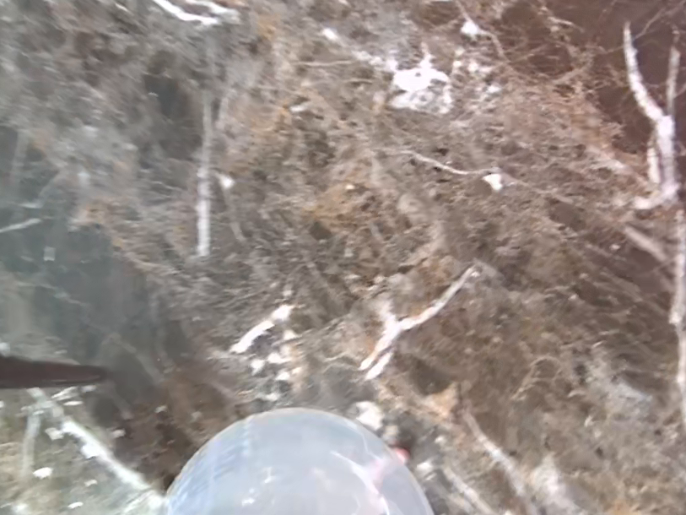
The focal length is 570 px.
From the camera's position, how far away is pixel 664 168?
276 mm

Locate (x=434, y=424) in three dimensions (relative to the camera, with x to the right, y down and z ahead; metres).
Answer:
(0.042, 0.075, 0.273)

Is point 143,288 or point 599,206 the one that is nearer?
point 599,206

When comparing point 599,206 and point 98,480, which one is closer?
point 599,206

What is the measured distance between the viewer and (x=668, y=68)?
0.933ft

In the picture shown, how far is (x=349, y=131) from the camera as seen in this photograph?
1.020 ft

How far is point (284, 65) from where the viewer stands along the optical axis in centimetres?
32.7

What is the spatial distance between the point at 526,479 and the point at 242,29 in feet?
0.88

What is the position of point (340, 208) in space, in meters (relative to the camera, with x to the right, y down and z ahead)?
(-0.004, -0.022, 0.304)

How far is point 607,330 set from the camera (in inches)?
10.52

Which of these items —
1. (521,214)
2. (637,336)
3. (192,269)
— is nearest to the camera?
(637,336)

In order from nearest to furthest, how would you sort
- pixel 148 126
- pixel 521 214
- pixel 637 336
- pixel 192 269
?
1. pixel 637 336
2. pixel 521 214
3. pixel 192 269
4. pixel 148 126

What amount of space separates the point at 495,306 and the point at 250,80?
0.18 m

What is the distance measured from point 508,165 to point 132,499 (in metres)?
0.26

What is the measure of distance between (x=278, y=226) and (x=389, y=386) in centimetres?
9.9

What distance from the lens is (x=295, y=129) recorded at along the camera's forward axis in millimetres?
318

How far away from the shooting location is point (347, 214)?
0.992 ft

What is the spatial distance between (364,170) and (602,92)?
0.11m

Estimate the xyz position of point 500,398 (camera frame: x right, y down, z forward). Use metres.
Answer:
(0.071, 0.062, 0.270)

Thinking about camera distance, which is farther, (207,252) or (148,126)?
(148,126)

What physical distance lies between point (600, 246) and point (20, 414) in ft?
1.08

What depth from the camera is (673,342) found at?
0.26m

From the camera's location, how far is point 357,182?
0.30 m
